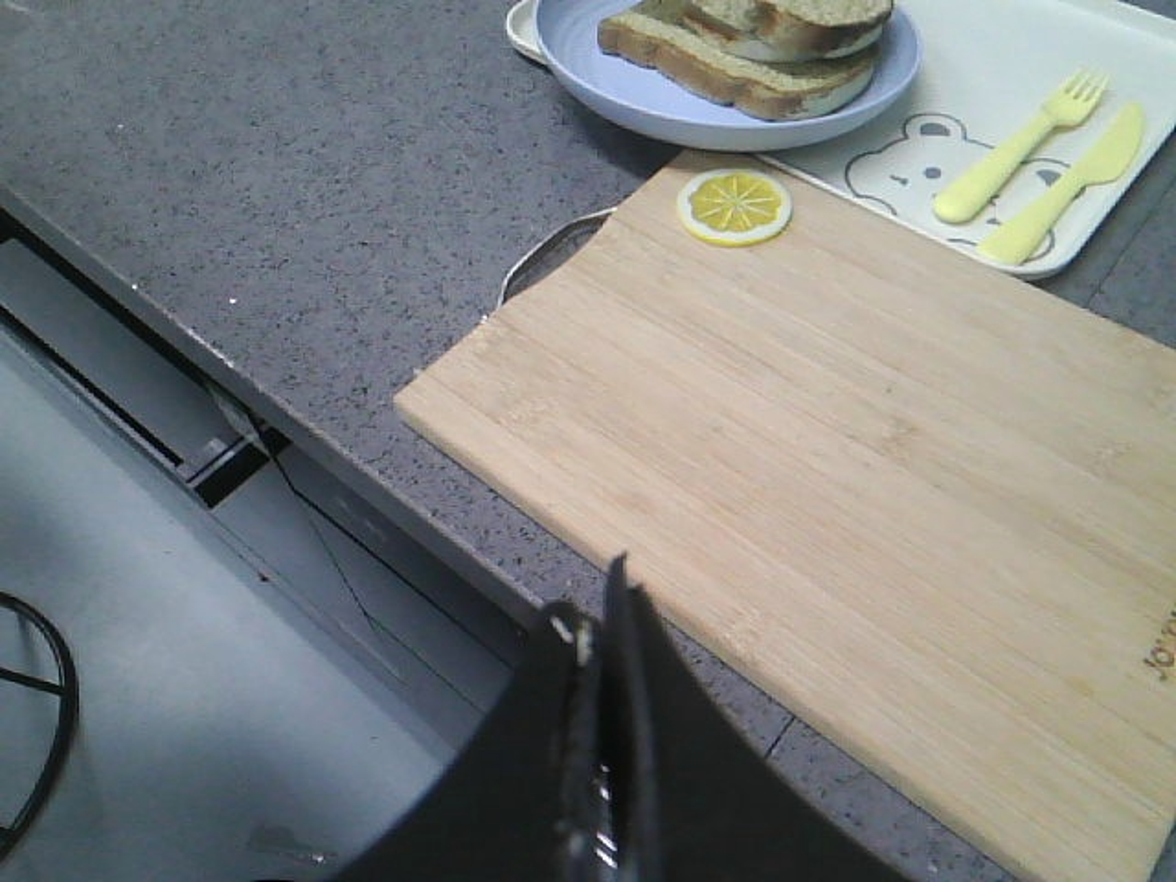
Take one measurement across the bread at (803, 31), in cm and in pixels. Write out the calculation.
Actual size ≈ 10.2 cm
Edge pixels: (693, 31), (881, 31)
Size in the image = 881 - 693 = 188 px
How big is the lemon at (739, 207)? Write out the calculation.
Actual size ≈ 5.8 cm
Edge pixels: (677, 207), (791, 207)
Size in the image = 791 - 677 = 114 px
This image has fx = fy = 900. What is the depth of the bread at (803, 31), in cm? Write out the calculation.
Distance = focal length · actual size / size in the image = 900 · 10.2 / 188 = 48.8 cm
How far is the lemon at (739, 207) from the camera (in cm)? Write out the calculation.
Distance = focal length · actual size / size in the image = 900 · 5.8 / 114 = 45.8 cm
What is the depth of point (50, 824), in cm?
109.3
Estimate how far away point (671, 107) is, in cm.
52.0
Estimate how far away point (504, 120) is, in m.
0.550
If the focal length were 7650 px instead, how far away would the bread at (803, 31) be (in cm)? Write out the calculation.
Distance = focal length · actual size / size in the image = 7650 · 10.2 / 188 = 415.1 cm
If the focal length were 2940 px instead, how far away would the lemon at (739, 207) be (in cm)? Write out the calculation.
Distance = focal length · actual size / size in the image = 2940 · 5.8 / 114 = 149.6 cm
